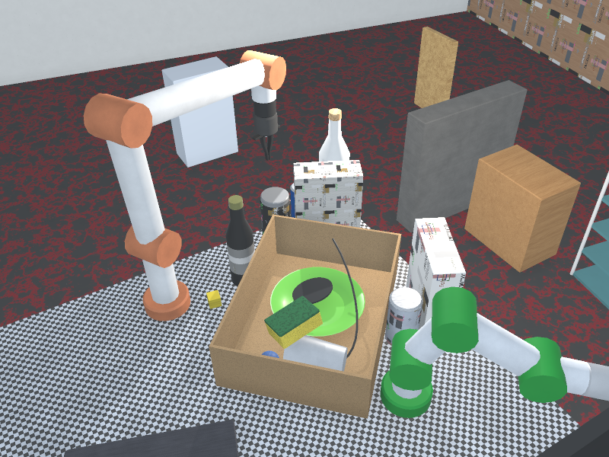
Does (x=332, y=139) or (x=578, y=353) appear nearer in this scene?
(x=332, y=139)

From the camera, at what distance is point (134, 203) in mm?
1092

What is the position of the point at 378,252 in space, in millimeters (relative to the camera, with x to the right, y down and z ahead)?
(171, 55, 1353)

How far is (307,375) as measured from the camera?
1.052 meters

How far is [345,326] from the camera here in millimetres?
1230

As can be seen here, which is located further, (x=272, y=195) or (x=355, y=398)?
(x=272, y=195)

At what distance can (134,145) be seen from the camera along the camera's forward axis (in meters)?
1.000

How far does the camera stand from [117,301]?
4.360 feet

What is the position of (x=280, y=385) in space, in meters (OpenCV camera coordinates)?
(-0.045, 0.293, 1.094)

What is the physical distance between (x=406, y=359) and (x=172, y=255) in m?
0.513

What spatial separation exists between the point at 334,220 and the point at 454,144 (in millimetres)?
1500

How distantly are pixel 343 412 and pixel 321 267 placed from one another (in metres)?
0.369

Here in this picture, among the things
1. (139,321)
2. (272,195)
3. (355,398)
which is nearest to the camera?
(355,398)

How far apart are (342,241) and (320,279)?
105 mm

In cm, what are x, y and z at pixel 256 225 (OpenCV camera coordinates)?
(-24.1, -1.4, 297.8)

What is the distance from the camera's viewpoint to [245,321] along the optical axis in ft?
4.141

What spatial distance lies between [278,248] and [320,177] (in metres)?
0.227

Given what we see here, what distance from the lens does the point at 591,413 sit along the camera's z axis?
212.3 centimetres

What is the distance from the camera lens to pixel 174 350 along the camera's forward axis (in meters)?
1.218

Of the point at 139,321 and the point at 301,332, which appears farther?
the point at 139,321

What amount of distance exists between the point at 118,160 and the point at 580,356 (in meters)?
2.016

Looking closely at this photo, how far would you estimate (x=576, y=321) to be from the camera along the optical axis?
96.90 inches

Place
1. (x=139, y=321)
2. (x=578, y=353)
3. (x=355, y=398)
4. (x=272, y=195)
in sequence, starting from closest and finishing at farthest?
(x=355, y=398) < (x=139, y=321) < (x=272, y=195) < (x=578, y=353)
